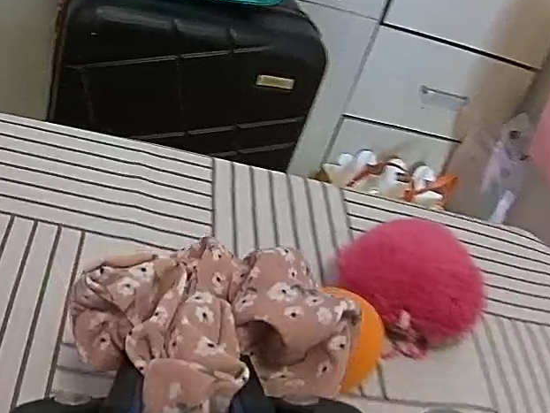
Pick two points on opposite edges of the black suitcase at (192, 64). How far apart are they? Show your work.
Real size ≈ 35.0 cm
Edges: (57, 35), (315, 91)
Size in pixels = √((315 - 57)² + (91 - 35)²) = 264 px
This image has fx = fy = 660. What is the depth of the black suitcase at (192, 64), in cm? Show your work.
Depth = focal length × real size / size in pixels = 660 × 35.0 / 264 = 87.5 cm
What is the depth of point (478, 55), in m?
1.076
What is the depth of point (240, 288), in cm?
15.7
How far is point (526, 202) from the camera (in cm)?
105.6
